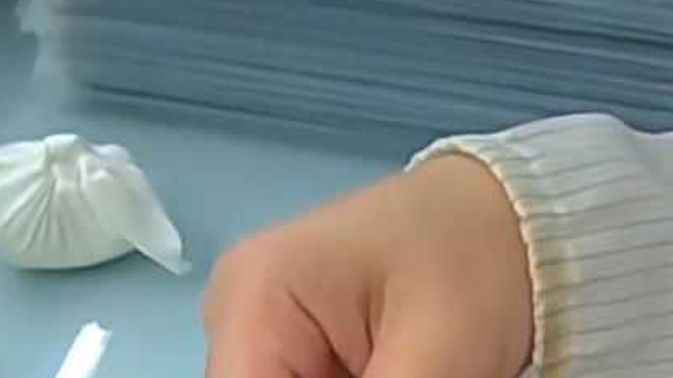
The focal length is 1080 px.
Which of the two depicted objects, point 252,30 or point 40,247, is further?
point 252,30

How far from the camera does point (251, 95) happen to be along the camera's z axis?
42.9cm

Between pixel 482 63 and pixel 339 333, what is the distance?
19.6cm

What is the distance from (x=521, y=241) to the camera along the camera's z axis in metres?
0.234

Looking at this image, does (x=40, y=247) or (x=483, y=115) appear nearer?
(x=40, y=247)

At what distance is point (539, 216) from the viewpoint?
23.4 centimetres

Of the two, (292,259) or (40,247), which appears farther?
(40,247)

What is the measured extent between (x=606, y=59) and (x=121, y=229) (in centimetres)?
18.1

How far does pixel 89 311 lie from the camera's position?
39.8 cm

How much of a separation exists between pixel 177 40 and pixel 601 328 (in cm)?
23.5

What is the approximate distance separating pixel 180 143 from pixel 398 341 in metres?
0.253

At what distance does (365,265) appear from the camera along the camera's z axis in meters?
0.226

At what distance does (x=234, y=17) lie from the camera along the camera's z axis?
0.410m

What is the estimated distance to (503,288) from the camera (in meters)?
0.230

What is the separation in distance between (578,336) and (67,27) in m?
0.273

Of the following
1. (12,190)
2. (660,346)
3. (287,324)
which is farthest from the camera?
(12,190)

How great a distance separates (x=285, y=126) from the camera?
17.26 inches

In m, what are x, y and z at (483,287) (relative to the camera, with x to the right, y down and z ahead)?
(0.031, 0.021, 0.228)

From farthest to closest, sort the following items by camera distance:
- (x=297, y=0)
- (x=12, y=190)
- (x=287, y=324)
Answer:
(x=297, y=0) > (x=12, y=190) > (x=287, y=324)

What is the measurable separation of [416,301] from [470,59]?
0.624 ft

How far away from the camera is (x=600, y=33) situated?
38.3cm

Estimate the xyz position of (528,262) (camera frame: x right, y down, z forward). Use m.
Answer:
(0.041, 0.016, 0.233)

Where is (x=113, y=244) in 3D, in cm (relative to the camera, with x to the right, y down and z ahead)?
(-7.6, 1.9, 36.4)
